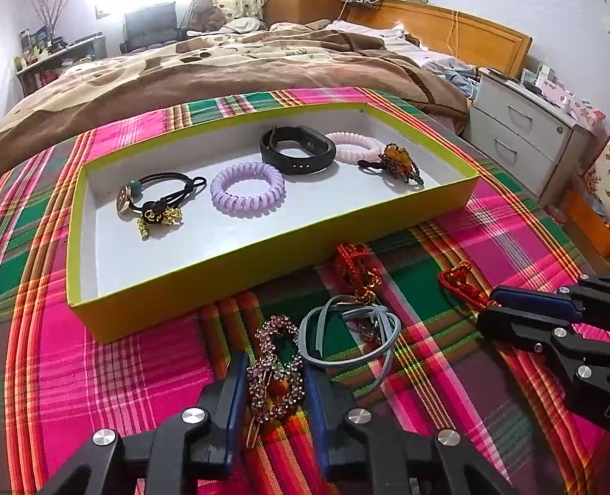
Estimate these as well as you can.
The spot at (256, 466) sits 0.091 m from the camera.
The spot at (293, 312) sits 0.144 m from the camera.
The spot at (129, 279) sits 0.146 m from the camera.
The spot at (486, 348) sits 0.136 m from the camera.
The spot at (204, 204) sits 0.193 m from the camera.
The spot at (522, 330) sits 0.114 m from the camera.
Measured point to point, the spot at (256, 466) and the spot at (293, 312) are 0.075 m apart.
